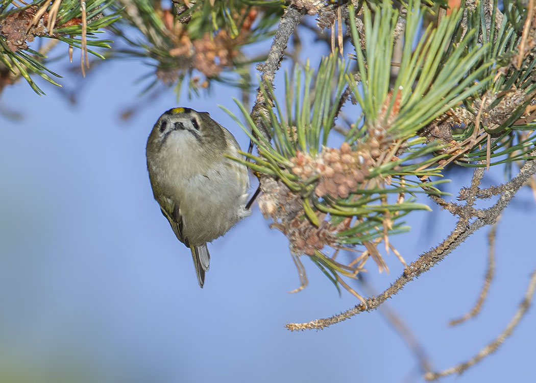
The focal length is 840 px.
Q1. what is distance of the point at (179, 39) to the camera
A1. 45.6cm.

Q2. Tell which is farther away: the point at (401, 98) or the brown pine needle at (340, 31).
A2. The brown pine needle at (340, 31).

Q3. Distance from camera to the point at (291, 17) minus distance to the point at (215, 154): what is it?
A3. -19.6cm.

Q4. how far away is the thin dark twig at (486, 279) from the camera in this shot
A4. 41.9cm.

